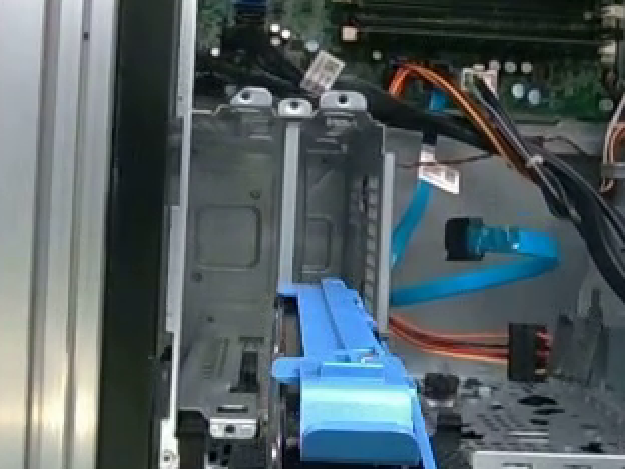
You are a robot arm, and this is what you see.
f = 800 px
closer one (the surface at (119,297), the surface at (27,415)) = surface at (119,297)
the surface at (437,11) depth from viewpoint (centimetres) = 42.7
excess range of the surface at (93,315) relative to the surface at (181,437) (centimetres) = 16.0
